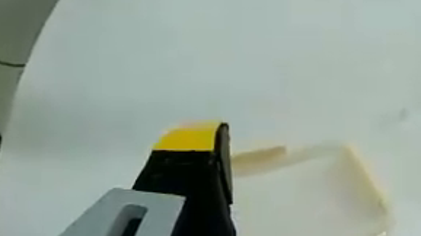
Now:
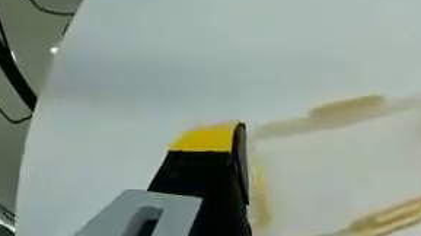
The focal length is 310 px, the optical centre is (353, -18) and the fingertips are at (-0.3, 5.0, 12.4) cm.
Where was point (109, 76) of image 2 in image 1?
[63, 122]
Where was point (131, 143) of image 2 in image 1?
[93, 183]
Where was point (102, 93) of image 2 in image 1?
[60, 140]
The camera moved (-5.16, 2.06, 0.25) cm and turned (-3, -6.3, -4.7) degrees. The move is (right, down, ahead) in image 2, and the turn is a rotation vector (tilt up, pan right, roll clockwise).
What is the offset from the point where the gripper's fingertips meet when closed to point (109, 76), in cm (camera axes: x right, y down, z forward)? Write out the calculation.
Same point in image 1: (63, 122)
Lens distortion: too large to triangulate
Estimated depth ~ 22.5 cm
Right of the camera ~ -24.1 cm
Down from the camera ~ 9.2 cm
Offset = (right, down, depth) - fingertips = (-24.1, 9.2, 22.5) - (-0.3, 5.0, 12.4) = (-23.8, 4.2, 10.1) cm
Is that point where the fingertips would close? no
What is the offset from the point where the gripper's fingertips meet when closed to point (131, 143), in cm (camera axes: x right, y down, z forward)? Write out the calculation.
Same point in image 1: (93, 183)
Lens distortion: too large to triangulate
Estimated depth ~ 17.8 cm
Right of the camera ~ -18.0 cm
Down from the camera ~ 13.0 cm
Offset = (right, down, depth) - fingertips = (-18.0, 13.0, 17.8) - (-0.3, 5.0, 12.4) = (-17.7, 8.0, 5.4) cm
Is that point where the fingertips would close? no
